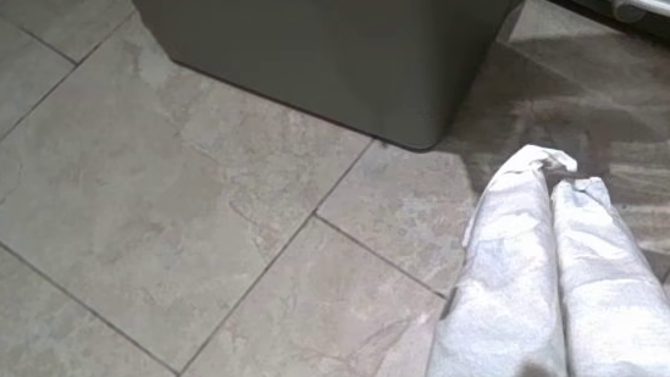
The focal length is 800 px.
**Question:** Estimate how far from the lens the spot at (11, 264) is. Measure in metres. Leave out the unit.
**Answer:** 0.88

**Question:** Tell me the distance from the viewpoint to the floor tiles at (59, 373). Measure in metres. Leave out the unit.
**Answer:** 0.82

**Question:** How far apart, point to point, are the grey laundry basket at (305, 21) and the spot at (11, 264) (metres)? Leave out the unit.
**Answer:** 0.40

